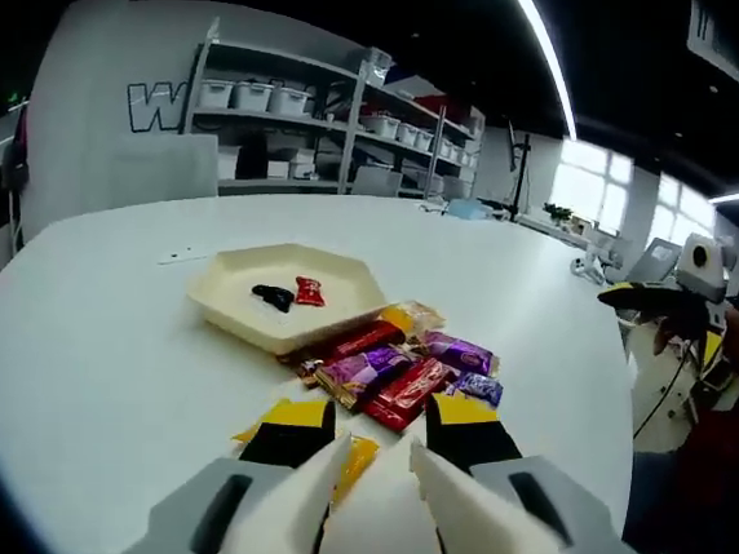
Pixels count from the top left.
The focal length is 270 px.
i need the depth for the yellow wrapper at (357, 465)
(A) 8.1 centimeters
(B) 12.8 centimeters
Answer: (B) 12.8 centimeters
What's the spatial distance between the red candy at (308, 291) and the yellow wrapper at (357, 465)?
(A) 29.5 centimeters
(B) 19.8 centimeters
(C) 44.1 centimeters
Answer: (B) 19.8 centimeters
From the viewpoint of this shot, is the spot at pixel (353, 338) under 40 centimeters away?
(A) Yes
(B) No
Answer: (A) Yes
